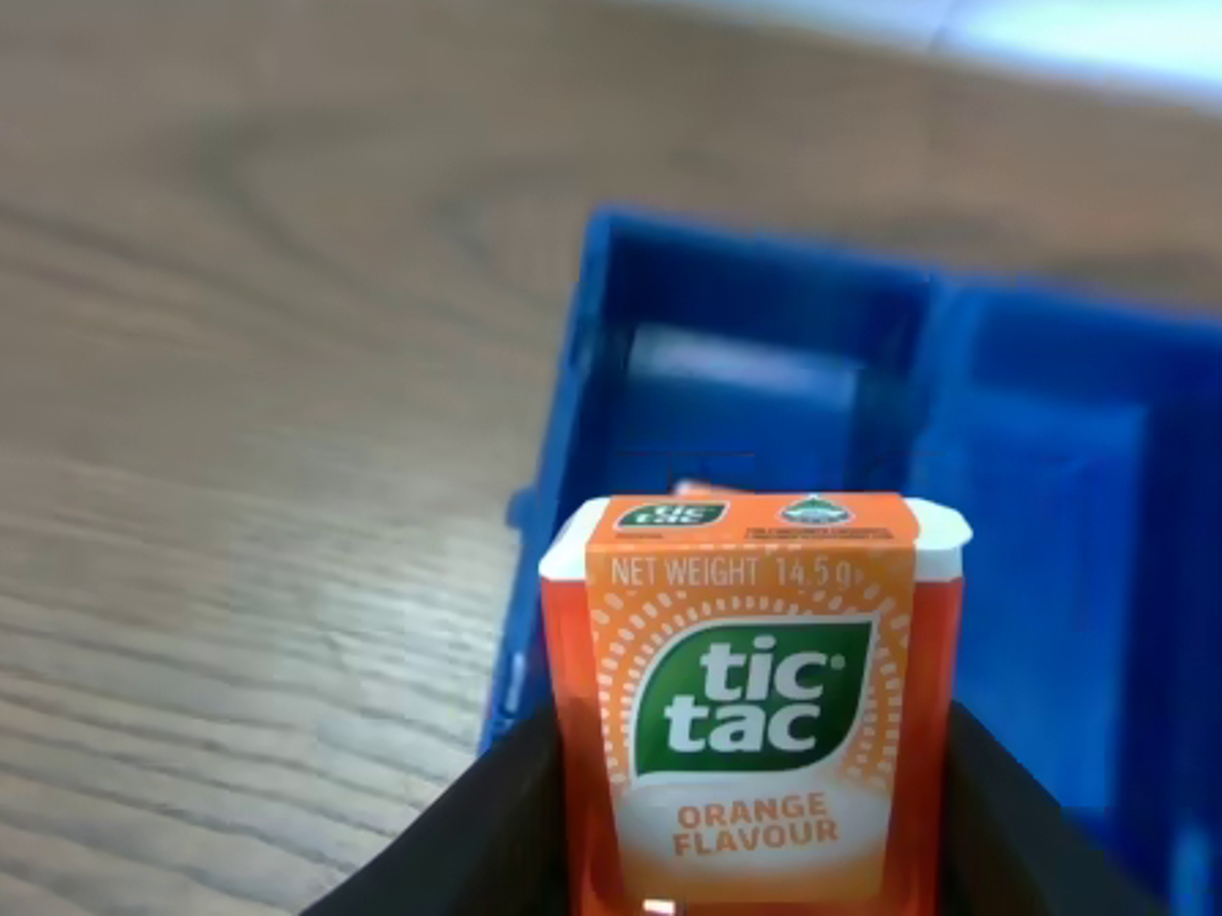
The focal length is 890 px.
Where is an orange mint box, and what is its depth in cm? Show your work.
Location: (750, 613)
Edge pixels: (556, 701), (947, 701)
Size in pixels = 947 - 556 = 391 px
Actual size ≈ 3.6 cm
Depth = focal length · actual size / size in pixels = 890 · 3.6 / 391 = 8.2 cm
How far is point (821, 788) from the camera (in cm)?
8.2
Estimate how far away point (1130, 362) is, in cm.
27.9
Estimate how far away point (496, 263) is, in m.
0.328
